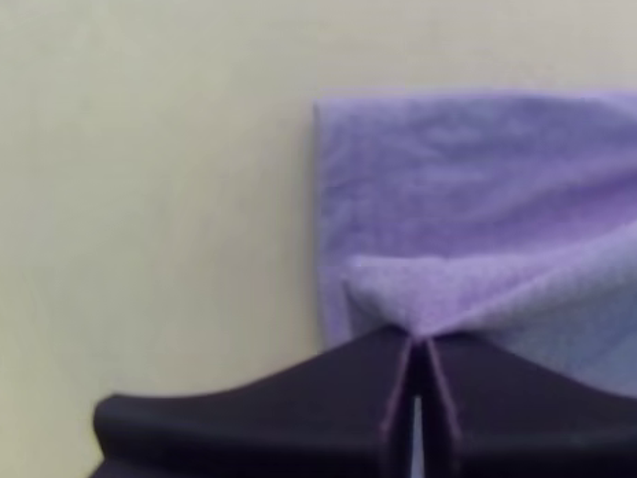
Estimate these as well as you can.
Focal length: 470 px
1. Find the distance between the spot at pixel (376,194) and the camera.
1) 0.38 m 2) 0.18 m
2) 0.18 m
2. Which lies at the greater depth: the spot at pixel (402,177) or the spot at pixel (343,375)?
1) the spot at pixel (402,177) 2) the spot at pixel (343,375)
1) the spot at pixel (402,177)
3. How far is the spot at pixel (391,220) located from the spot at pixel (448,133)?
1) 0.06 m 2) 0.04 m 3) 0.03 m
2) 0.04 m
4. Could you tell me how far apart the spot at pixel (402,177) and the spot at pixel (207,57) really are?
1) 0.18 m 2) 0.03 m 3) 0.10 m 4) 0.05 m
3) 0.10 m
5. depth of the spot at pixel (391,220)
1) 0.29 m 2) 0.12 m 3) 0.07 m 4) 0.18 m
4) 0.18 m
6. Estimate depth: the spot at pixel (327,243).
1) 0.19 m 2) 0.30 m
1) 0.19 m
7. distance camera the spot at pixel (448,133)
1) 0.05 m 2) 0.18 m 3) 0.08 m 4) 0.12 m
2) 0.18 m
